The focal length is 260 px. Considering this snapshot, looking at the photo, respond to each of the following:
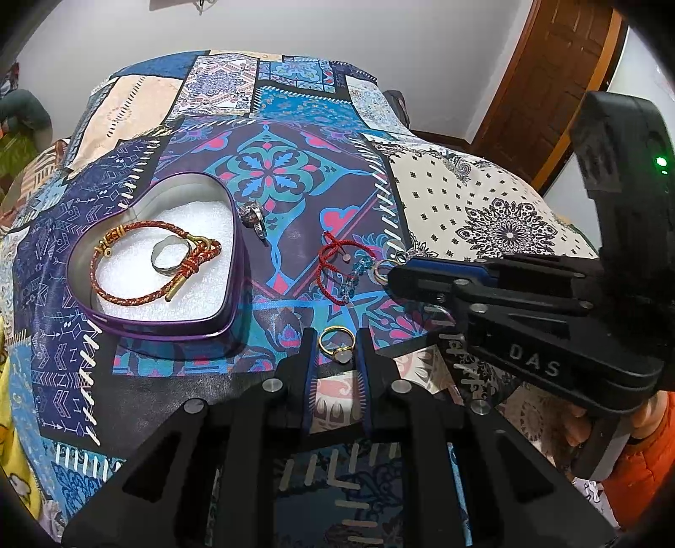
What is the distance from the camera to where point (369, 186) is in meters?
0.196

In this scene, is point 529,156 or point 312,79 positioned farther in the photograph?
point 529,156

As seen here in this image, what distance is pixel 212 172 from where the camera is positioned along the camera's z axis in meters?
0.165

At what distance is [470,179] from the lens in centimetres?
26.1

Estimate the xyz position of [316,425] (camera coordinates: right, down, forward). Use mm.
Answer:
(-10, 66, 97)

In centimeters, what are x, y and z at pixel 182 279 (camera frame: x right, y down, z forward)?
(-6.7, 0.3, 9.6)

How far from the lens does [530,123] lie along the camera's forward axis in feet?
3.962

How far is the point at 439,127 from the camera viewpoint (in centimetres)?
169.2

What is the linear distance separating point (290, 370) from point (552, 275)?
13.8 cm

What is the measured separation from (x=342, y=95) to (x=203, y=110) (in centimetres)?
33.4

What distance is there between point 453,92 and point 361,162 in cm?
189.5

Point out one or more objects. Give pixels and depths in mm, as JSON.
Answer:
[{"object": "patchwork cloth", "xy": [464, 198], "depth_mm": 245}, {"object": "pale stone", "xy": [343, 357], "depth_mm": 122}]

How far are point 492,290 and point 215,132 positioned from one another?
243 mm

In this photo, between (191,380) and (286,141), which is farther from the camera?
(286,141)

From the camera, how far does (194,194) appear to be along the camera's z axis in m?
0.126

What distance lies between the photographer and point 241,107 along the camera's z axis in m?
0.397

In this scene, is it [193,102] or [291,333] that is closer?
[291,333]

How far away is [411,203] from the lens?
211mm
